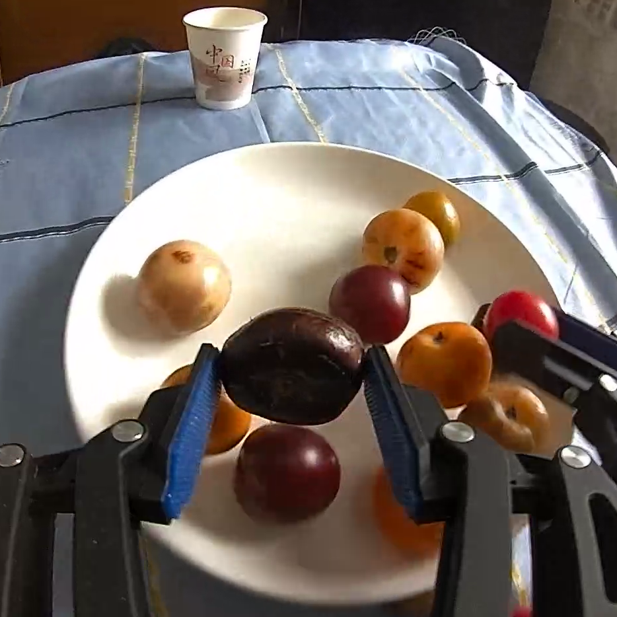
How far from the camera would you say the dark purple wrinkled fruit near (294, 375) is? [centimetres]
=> 11.0 cm
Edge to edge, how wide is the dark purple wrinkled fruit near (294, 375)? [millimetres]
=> 41 mm
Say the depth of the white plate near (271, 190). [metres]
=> 0.259 m
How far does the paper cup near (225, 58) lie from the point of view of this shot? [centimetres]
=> 31.6 cm
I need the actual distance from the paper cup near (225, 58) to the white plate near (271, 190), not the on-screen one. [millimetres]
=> 145 mm
